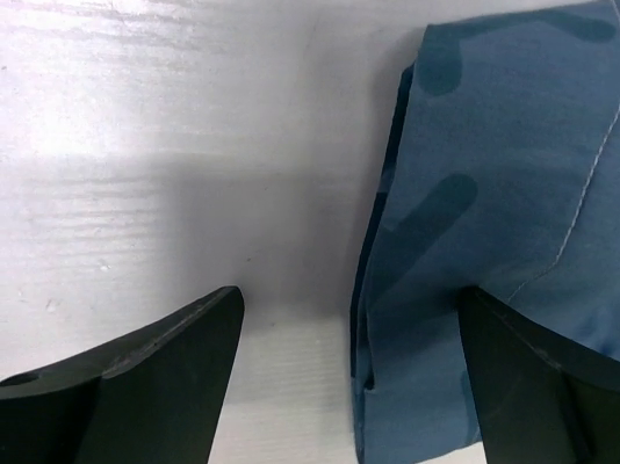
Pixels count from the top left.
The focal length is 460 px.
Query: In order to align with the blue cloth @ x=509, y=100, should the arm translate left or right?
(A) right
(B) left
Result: A
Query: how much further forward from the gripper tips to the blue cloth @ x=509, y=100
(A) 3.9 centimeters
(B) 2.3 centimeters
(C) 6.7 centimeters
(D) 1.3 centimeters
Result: B
